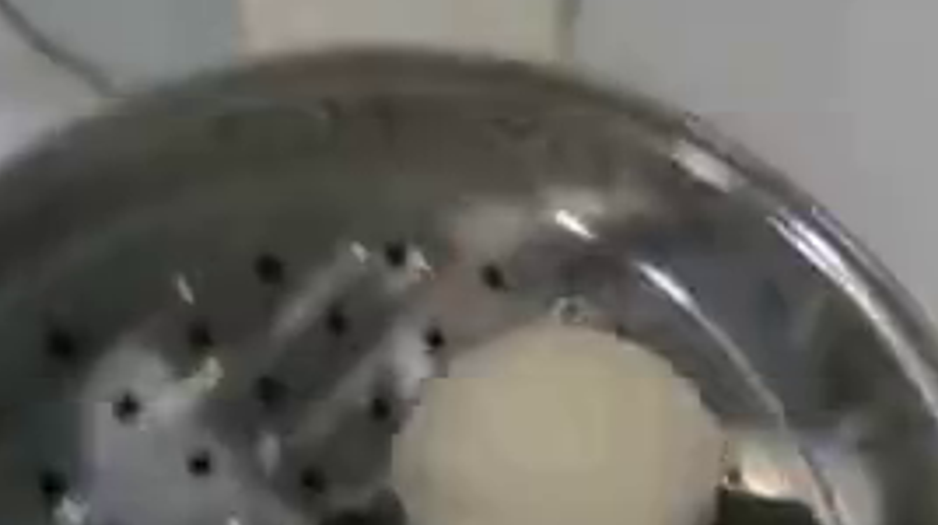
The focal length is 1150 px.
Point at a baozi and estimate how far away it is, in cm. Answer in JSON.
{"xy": [558, 477], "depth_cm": 19.5}
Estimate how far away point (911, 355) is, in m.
0.273
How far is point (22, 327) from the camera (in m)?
0.271
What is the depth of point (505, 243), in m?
0.316
